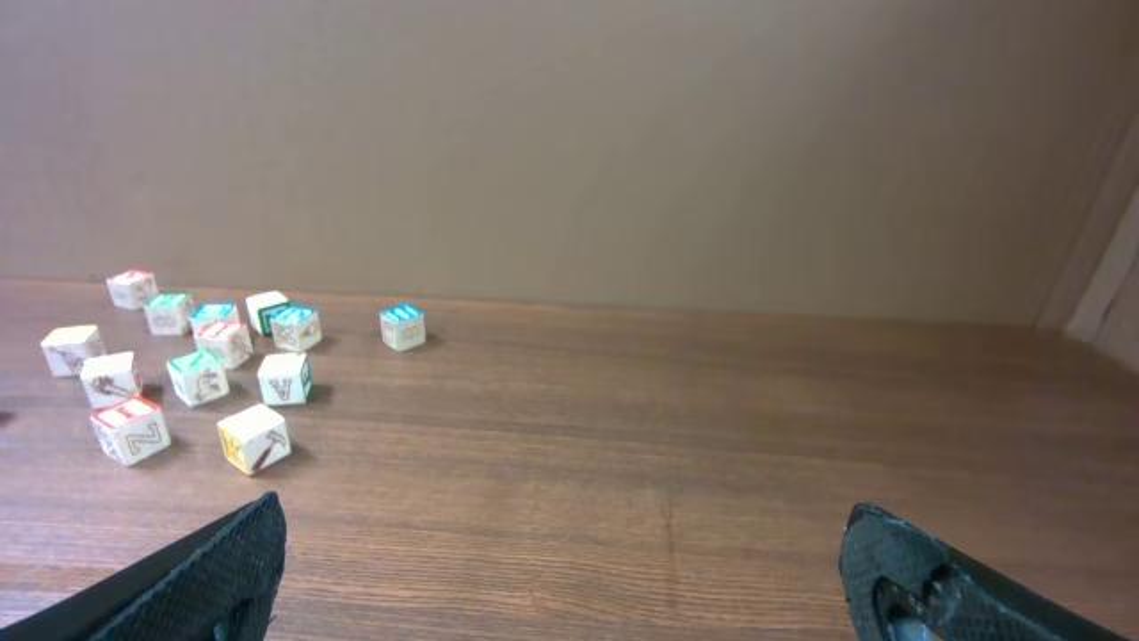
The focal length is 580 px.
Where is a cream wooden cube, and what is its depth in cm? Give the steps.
Pixel: (196, 371)
Endpoints: (191, 355), (206, 401)
Apparent size = sqrt((206 - 191)^2 + (401 - 355)^2) = 48 px
Physical size: about 3.7 cm
Distance from the camera = focal length * physical size / apparent size = 580 * 3.7 / 48 = 44.7 cm
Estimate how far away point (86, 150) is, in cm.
58.6
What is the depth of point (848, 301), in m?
0.64
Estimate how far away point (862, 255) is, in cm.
61.6
